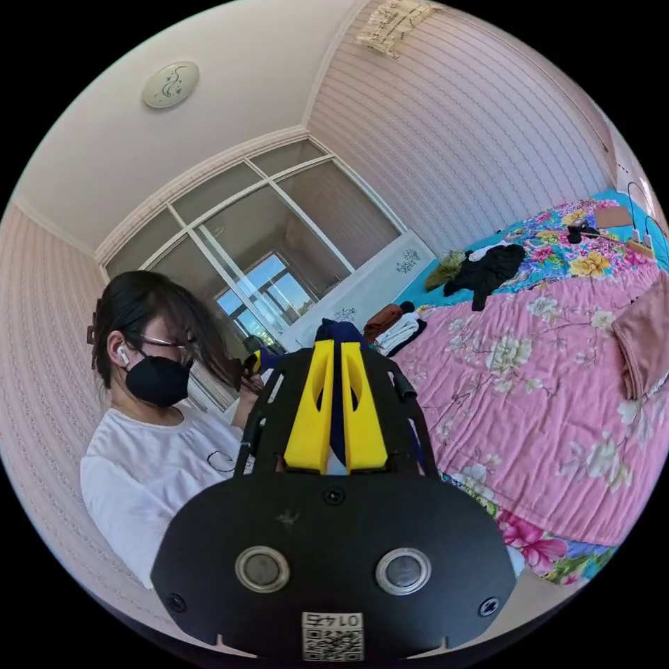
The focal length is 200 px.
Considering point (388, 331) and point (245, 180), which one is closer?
point (388, 331)

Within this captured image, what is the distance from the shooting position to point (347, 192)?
225.4 centimetres

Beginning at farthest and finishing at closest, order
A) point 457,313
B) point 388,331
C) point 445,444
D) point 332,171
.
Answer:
point 332,171 → point 388,331 → point 457,313 → point 445,444

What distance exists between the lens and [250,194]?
183.1 cm

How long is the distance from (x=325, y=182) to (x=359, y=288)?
5.137 feet

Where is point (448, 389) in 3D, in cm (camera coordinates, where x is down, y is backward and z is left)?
(21.7, -69.6, -46.2)

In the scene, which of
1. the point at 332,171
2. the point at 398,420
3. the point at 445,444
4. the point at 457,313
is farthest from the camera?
the point at 332,171

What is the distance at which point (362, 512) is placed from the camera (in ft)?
0.126

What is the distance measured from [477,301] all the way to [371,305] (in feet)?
3.868

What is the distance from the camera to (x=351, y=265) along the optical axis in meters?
2.126

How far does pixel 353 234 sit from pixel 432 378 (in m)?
2.027

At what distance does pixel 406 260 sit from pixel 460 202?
93.7 cm

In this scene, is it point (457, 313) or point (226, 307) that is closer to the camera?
point (457, 313)

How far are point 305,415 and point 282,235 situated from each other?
90.16 inches

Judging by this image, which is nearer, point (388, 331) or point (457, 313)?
point (457, 313)

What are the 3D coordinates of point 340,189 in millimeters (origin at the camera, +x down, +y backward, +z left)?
(-1925, -2227, -81)

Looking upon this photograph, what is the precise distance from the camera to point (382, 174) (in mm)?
1968

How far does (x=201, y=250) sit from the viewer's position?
1667 mm

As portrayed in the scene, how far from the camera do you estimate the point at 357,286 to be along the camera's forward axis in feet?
6.723

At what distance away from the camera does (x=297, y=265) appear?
2.038 meters

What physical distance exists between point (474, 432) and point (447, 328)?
678 mm

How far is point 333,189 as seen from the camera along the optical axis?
219.0 centimetres

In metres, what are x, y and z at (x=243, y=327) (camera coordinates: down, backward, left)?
(-0.075, -1.834, 0.906)
